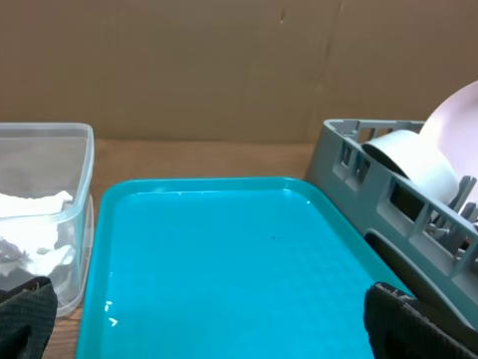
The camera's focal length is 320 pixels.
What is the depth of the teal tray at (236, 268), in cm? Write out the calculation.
Physical size ~ 30.4 cm
Opposite edges: (90, 269), (388, 267)
Size in the image = sqrt((388 - 90)**2 + (269 - 267)**2) = 298 px
Depth = focal length * physical size / size in the image = 320 * 30.4 / 298 = 32.6 cm
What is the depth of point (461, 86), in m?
0.650
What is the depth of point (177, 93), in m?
0.577
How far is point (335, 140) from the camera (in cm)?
43.9
